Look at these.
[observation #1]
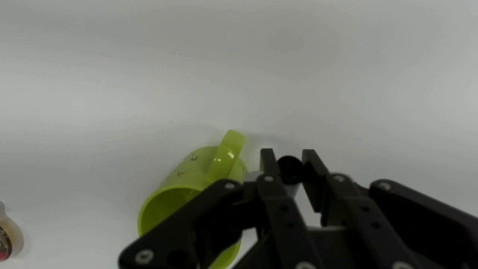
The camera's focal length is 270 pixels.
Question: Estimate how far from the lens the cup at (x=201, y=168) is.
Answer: ~23.4 centimeters.

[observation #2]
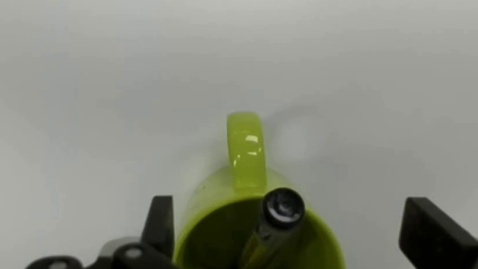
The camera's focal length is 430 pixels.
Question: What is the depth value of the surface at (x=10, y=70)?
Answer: ~27.6 centimeters.

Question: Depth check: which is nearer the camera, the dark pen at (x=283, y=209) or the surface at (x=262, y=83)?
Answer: The dark pen at (x=283, y=209).

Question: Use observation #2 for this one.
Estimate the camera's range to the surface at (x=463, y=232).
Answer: ~13.3 centimeters.

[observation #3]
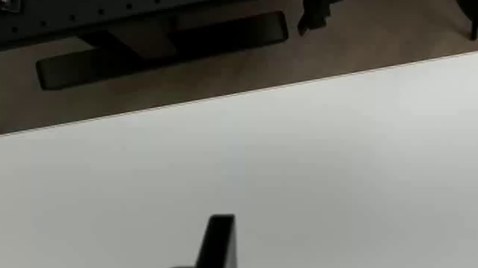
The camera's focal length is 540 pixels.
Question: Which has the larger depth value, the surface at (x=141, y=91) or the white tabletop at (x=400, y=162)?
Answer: The surface at (x=141, y=91).

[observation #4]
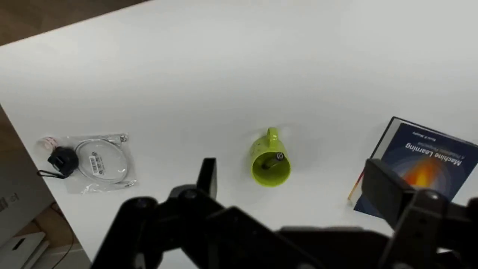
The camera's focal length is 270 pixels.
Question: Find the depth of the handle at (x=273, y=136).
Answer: ~58.2 centimeters.

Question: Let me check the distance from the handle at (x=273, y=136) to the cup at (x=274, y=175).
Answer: ~10.0 centimeters.

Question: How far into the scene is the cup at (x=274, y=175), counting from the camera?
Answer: ~62.4 centimeters.

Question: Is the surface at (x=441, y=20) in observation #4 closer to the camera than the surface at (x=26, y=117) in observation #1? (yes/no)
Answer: No.

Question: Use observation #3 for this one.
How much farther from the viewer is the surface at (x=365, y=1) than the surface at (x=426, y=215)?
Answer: ~84.2 centimeters.

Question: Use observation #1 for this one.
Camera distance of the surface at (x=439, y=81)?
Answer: ~24.8 centimeters.

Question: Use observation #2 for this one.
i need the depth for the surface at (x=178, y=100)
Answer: ~28.2 centimeters.

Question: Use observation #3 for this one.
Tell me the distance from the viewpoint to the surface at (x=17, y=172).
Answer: ~63.9 centimeters.

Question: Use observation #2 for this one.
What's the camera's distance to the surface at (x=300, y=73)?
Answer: ~28.4 centimeters.

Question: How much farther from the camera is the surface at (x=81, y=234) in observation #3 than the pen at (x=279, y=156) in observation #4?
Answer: 9.1 centimeters.

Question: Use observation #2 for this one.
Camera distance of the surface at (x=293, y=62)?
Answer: ~28.3 centimeters.

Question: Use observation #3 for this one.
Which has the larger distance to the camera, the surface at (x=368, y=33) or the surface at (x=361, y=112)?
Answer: The surface at (x=368, y=33).

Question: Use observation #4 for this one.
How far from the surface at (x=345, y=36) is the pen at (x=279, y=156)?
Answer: ~28.6 centimeters.

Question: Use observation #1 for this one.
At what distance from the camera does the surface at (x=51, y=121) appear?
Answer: ~31.4 centimeters.

